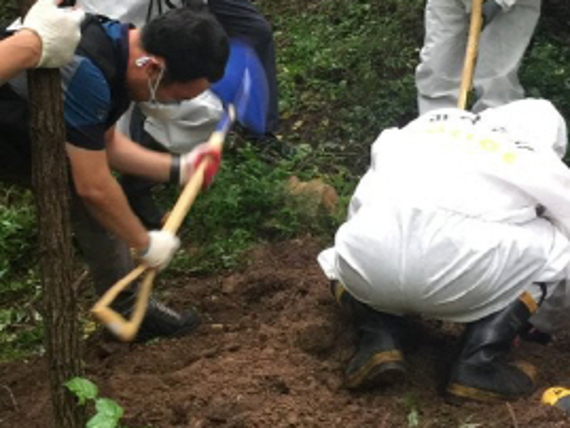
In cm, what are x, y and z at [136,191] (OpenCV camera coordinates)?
(-59, -9, 413)

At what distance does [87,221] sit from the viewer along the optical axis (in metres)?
3.44

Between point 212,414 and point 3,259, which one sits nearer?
point 212,414

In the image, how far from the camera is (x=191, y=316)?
3.82m

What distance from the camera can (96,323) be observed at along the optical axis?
3863mm

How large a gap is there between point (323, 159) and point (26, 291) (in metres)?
1.62

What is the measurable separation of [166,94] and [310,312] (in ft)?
3.43

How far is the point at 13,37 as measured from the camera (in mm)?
1973

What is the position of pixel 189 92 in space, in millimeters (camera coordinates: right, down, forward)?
(-280, -358, 3035)

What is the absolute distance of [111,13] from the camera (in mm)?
4129

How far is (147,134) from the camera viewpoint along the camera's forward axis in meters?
4.48

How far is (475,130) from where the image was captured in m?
3.35

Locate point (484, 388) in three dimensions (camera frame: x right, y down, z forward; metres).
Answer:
(0.58, 0.51, 3.13)

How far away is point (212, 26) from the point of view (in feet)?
9.70

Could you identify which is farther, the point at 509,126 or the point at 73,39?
the point at 509,126

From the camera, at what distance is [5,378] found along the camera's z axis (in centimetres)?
362

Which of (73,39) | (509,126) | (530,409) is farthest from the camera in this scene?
(509,126)

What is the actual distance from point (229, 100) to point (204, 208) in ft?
1.71

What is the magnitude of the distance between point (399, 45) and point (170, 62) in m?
3.30

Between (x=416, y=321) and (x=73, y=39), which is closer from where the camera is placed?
(x=73, y=39)

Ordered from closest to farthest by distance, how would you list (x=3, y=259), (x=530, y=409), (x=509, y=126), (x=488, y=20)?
(x=530, y=409), (x=509, y=126), (x=3, y=259), (x=488, y=20)

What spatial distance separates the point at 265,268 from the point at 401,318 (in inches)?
36.1

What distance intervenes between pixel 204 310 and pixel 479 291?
48.6 inches
